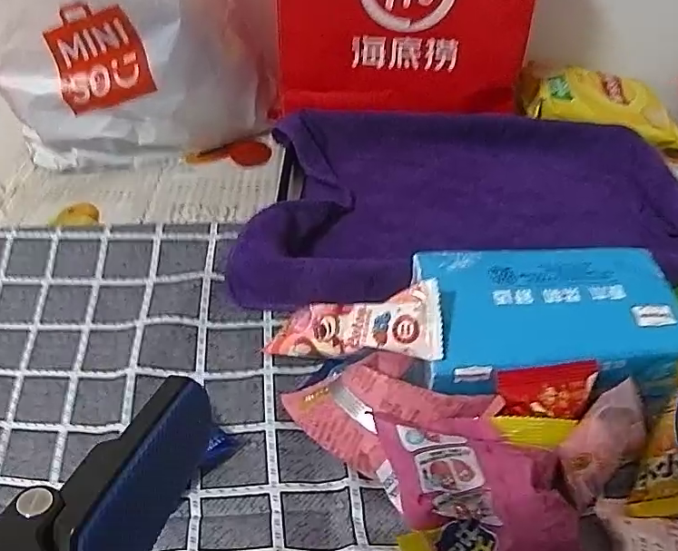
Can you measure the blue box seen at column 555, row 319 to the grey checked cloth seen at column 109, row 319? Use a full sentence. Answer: A straight line from the blue box seen at column 555, row 319 to the grey checked cloth seen at column 109, row 319 would be 27.9cm long.
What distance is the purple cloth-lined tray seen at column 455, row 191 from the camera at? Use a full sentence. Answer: Looking through the camera, the purple cloth-lined tray seen at column 455, row 191 is about 45.4cm away.
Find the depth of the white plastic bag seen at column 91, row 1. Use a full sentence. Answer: The white plastic bag seen at column 91, row 1 lies at roughly 37.5cm from the camera.
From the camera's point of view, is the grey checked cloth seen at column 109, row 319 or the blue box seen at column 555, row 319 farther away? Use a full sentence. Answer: From the camera's viewpoint, the farther of the blue box seen at column 555, row 319 and the grey checked cloth seen at column 109, row 319 is the grey checked cloth.
